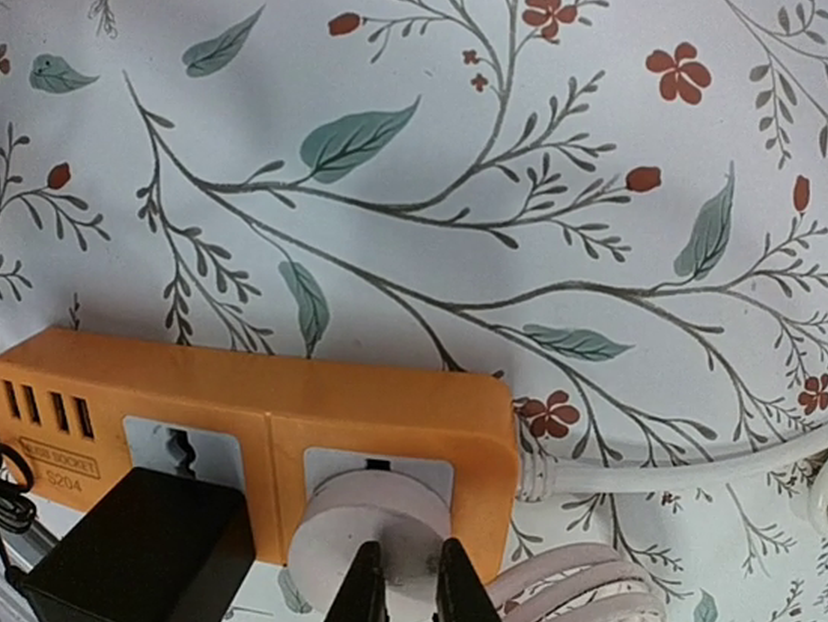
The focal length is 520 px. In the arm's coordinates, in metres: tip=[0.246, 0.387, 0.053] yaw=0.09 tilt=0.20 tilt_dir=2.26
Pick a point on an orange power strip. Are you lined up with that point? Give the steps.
Orange power strip: pixel (63, 389)
Where the gripper would land: (408, 560)
Gap right in the picture ≈ -0.094 m
Gap up in the picture ≈ 0.023 m
Picture right, in the arm's axes = (cos(yaw), sin(yaw)) = (cos(0.09), sin(0.09)) = (0.996, 0.090)
Picture up, in the arm's axes = (-sin(yaw), cos(yaw)) = (-0.090, 0.996)
Move = gap right · picture right + gap up · picture up = -0.094 · (0.996, 0.090) + 0.023 · (-0.090, 0.996) = (-0.096, 0.014) m
New position = tip + move = (0.246, 0.387) + (-0.096, 0.014) = (0.150, 0.401) m
Distance to move = √((-0.096)² + 0.014²) = 0.097 m
Lined up (within 0.02 m)? 0.097 ≥ 0.02, so no
